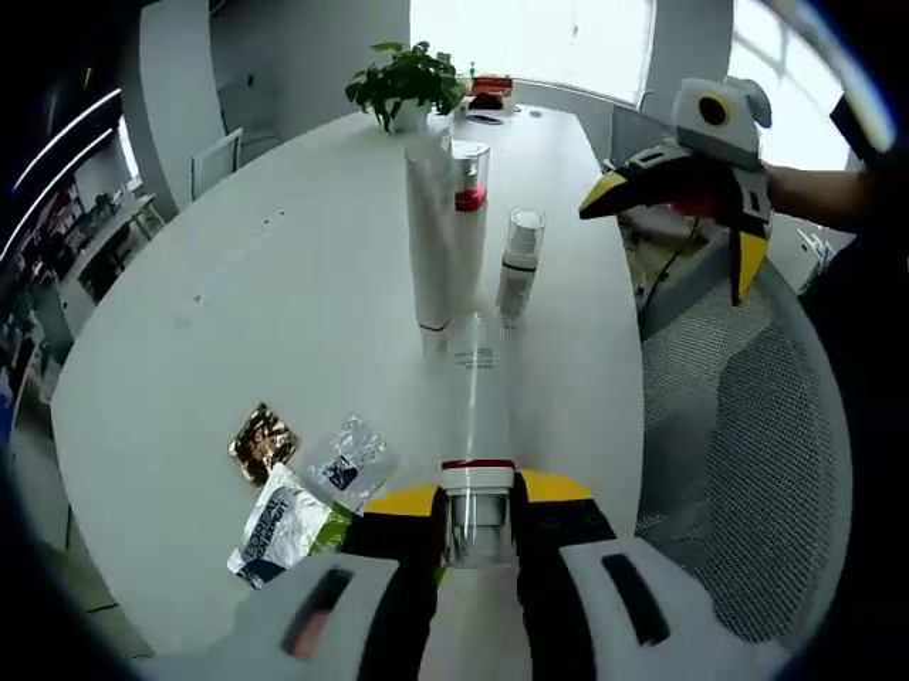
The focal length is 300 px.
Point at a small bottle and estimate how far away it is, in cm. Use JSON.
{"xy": [526, 223], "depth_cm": 20.8}
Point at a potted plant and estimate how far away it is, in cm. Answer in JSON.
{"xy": [408, 91], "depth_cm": 65.8}
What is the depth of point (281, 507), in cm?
18.3
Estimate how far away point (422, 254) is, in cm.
19.1
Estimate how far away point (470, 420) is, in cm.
11.3
